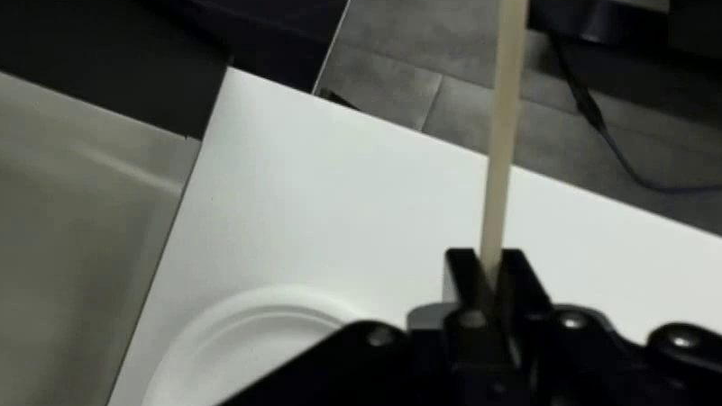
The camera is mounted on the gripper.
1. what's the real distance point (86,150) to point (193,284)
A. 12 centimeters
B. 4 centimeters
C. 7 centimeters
A
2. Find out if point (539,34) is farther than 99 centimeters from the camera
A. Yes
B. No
A
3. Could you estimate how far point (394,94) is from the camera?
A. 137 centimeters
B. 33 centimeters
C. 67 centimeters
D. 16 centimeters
A
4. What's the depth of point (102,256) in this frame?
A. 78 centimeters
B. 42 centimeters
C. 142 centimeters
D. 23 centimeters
B
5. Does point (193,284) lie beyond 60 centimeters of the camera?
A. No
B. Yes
A
